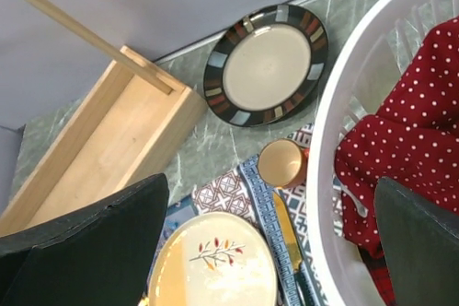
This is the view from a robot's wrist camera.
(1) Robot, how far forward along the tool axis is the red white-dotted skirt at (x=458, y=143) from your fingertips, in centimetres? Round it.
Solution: 10 cm along the approach axis.
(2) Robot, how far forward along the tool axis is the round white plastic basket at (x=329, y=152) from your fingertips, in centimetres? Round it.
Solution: 13 cm along the approach axis.
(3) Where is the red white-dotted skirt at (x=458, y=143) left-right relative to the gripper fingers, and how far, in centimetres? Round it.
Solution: Maybe 15 cm to the right.
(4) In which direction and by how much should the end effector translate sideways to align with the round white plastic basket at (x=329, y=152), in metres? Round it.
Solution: For the round white plastic basket at (x=329, y=152): 0.05 m to the right.
